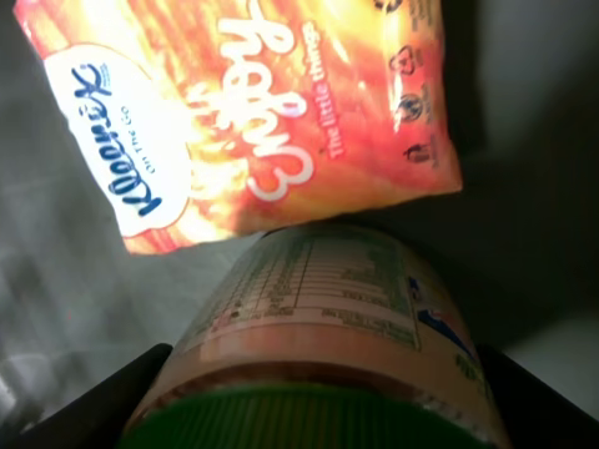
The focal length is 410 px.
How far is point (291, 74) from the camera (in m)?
0.072
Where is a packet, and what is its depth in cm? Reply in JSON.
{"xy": [253, 110], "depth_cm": 7.4}
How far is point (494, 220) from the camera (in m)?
0.100
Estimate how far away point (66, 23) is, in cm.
7.1
